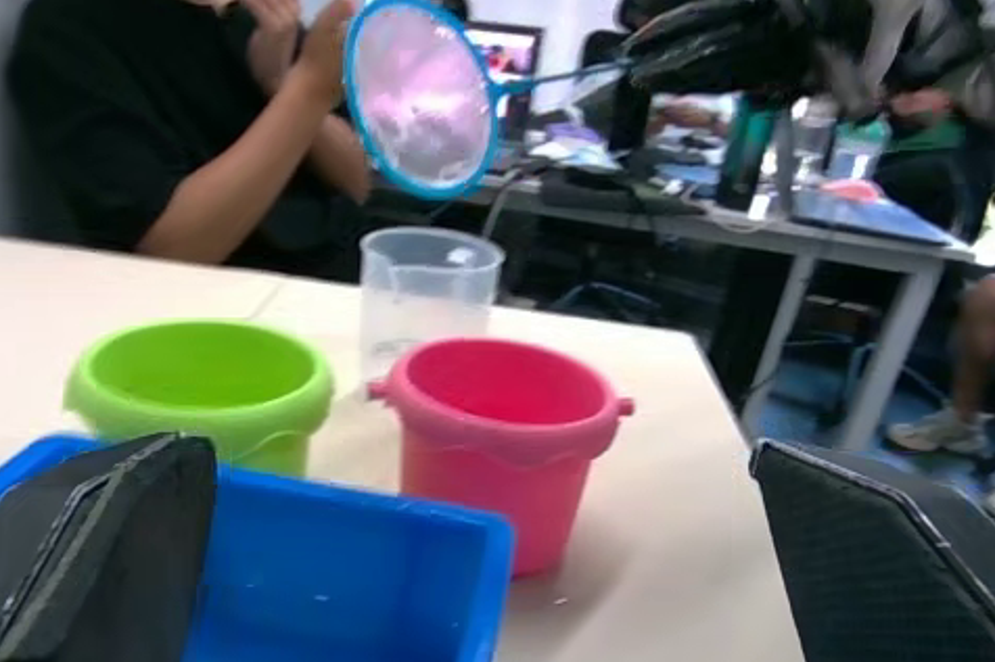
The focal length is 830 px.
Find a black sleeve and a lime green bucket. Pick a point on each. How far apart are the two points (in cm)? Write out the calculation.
Black sleeve: pixel (113, 161), depth ≈ 88.7 cm
Lime green bucket: pixel (159, 381), depth ≈ 43.6 cm
Difference in the image plane ≈ 33.1 cm
Depth difference = 88.7 - 43.6 = 45.1 cm
Distance = sqrt(difference in the image plane^2 + depth difference^2) = sqrt(33.1^2 + 45.1^2) = 55.9 cm
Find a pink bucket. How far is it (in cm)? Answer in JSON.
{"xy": [527, 460], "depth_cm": 37.5}
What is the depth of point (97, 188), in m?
0.891
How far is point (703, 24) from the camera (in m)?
0.390
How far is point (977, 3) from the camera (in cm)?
36.3
